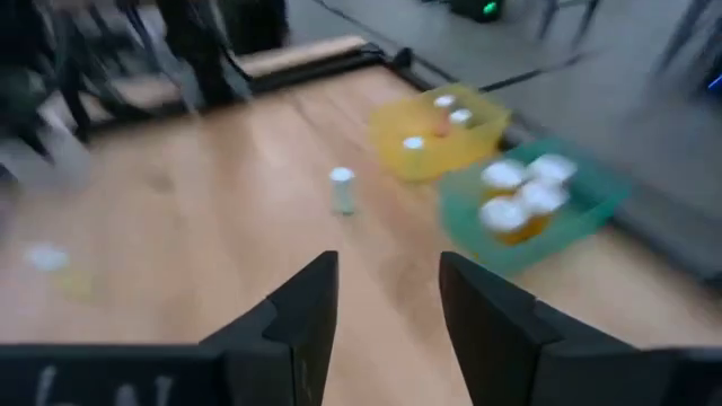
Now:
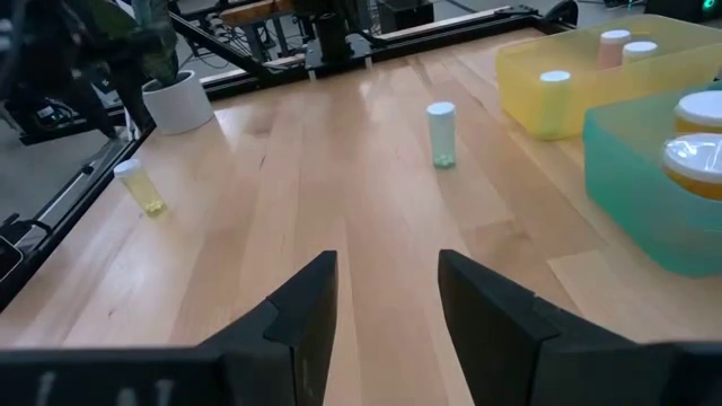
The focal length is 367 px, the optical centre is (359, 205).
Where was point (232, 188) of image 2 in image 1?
[159, 253]
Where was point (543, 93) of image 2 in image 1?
[407, 155]
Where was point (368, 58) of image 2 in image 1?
[246, 93]
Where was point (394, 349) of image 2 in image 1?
[350, 366]
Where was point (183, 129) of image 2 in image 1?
[57, 182]
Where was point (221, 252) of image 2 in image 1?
[179, 320]
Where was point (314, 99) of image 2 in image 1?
[205, 141]
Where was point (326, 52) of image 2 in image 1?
[205, 91]
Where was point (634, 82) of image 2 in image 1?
[459, 146]
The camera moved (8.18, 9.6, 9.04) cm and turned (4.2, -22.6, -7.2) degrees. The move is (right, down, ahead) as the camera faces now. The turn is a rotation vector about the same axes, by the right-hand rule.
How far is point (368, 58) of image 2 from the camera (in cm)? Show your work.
Match in image 1: (246, 93)
Lens distortion: small
Corrected for the turn = (246, 93) rotated by (-4.2, 22.6, 7.2) degrees = (407, 122)
Disparity in y = 122 - 58 = 64 px
Pixels from centre = 122 - 205 = -83 px
Depth = (focal length · move down - pixels from centre · move ahead) / disparity = (367 · 9.6 - (-83) · 9.04) / 64 = (3523.2 - (-750.32)) / 64 = 4273.52 / 64 = 66.8 cm
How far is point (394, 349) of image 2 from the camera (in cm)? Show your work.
Match in image 1: (350, 366)
Lens distortion: small
Corrected for the turn = (350, 366) rotated by (-4.2, 22.6, 7.2) degrees = (478, 418)
Disparity in x = 478 - 394 = 84 px
Pixels from centre = 478 - 359 = 119 px
Depth = (focal length · move right - pixels from centre · move ahead) / disparity = (367 · 8.18 - 119 · 9.04) / 84 = (3002.06 - 1075.76) / 84 = 1926.3 / 84 = 22.9 cm
